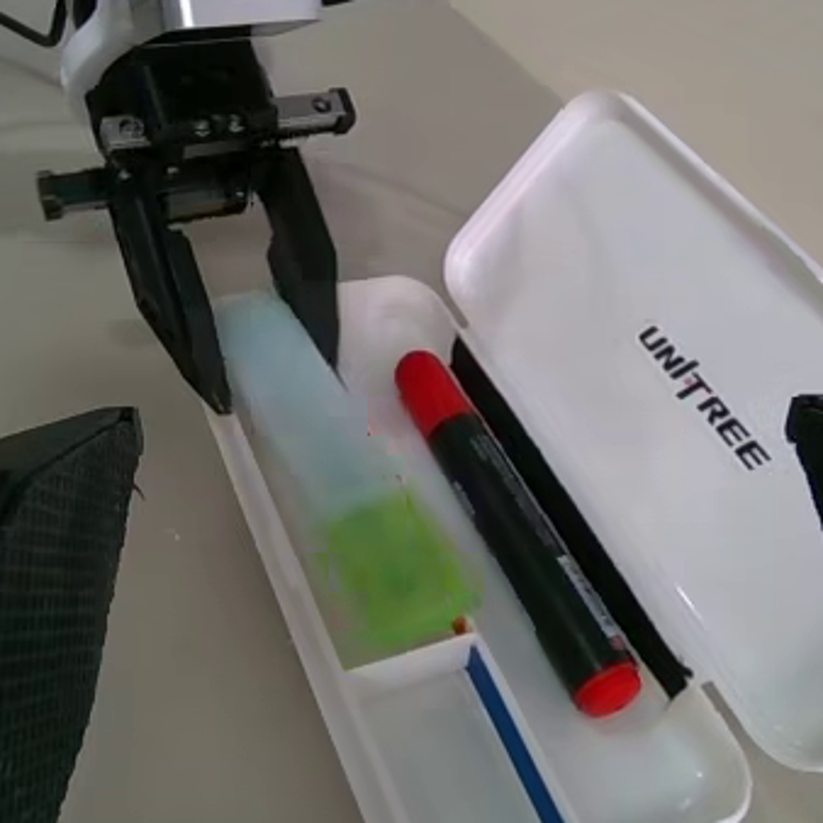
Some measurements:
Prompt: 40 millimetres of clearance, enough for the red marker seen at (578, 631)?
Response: yes

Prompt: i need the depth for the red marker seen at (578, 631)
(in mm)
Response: 246 millimetres

